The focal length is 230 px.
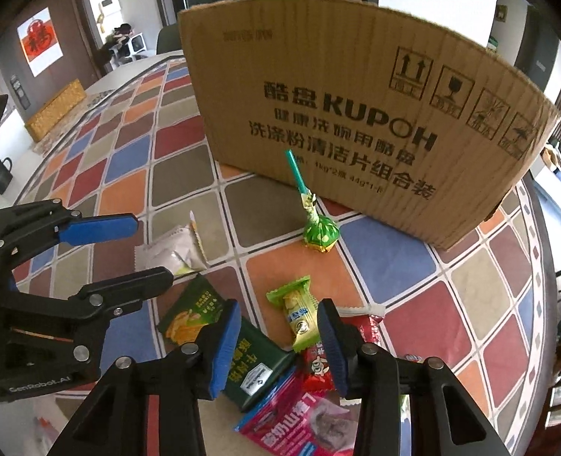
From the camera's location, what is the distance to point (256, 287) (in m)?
0.16

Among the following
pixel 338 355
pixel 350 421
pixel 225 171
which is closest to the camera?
pixel 338 355

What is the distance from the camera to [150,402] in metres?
0.11

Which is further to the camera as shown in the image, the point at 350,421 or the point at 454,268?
the point at 454,268

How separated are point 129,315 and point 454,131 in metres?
0.25

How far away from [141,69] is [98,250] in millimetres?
699

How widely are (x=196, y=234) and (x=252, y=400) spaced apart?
118 mm

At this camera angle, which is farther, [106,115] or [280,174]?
[106,115]

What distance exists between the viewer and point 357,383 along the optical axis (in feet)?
0.20

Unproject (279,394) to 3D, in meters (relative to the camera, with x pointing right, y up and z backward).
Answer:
(0.000, -0.097, -0.110)

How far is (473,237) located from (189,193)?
280 millimetres

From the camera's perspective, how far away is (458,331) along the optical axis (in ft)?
0.42

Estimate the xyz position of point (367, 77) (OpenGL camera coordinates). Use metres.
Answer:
(0.042, 0.074, -0.090)

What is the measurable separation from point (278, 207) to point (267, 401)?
0.474 feet

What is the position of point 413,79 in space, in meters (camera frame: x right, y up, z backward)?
(0.061, 0.070, -0.077)

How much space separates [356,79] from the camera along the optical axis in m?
0.09

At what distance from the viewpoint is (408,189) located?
0.434ft

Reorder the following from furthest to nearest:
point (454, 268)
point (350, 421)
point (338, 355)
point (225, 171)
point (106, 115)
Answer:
point (106, 115) > point (225, 171) > point (454, 268) > point (350, 421) > point (338, 355)

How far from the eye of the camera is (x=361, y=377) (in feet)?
0.21

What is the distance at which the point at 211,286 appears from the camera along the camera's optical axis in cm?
15.0

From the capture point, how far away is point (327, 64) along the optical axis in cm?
9.4

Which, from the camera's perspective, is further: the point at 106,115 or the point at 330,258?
the point at 106,115

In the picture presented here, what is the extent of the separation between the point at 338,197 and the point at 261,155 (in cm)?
6.9
